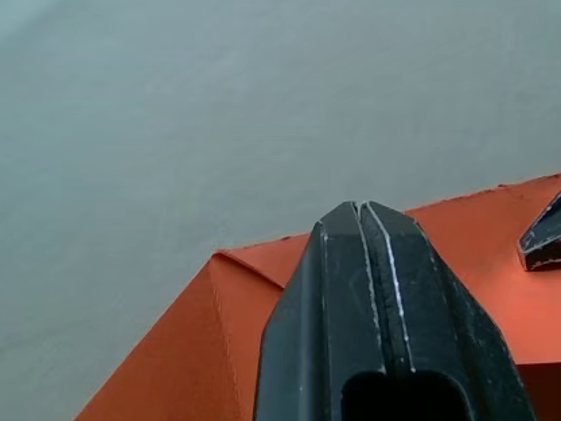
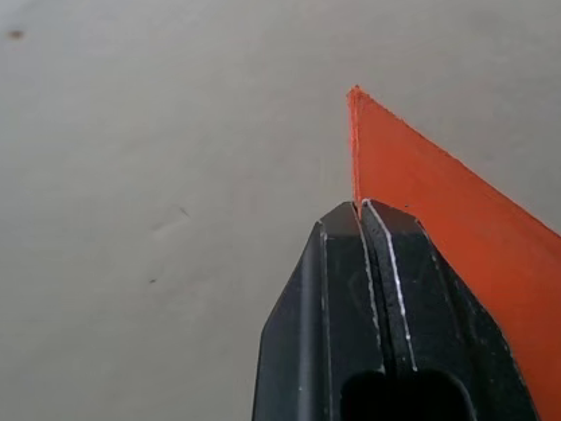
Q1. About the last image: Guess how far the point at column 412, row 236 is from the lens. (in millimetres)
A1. 73

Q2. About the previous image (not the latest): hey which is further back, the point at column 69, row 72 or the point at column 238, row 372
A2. point at column 69, row 72

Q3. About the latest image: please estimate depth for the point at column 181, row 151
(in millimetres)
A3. 122

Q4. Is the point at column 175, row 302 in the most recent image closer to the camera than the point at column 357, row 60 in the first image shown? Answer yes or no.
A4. yes

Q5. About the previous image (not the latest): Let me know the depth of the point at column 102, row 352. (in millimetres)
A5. 94

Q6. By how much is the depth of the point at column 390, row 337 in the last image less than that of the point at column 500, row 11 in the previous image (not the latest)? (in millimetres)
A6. 75

